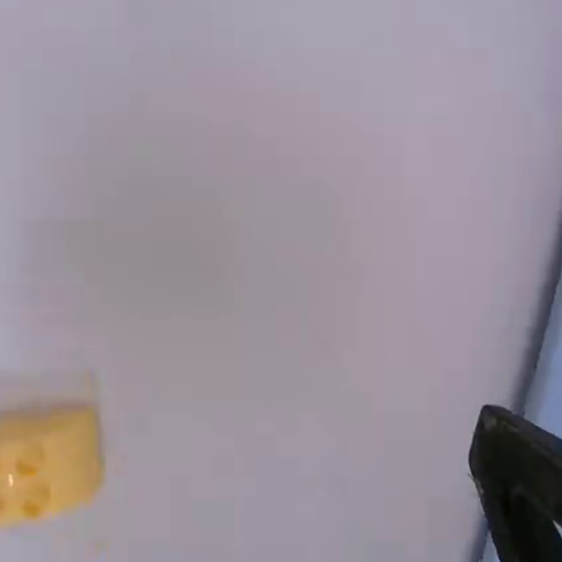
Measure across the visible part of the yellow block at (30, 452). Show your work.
Actual size ≈ 3.7 cm
Edge pixels: (27, 413), (37, 518)
Apparent size = √((37 − 27)² + (518 − 413)²) = 105 px
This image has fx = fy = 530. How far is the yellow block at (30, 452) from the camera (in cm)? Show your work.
Distance = focal length × actual size ÷ apparent size = 530 × 3.7 ÷ 105 = 18.7 cm
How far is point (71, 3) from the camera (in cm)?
18.1
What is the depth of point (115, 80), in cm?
18.8
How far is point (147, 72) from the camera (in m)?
0.190
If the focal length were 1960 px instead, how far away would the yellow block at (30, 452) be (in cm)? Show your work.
Distance = focal length × actual size ÷ apparent size = 1960 × 3.7 ÷ 105 = 69.1 cm
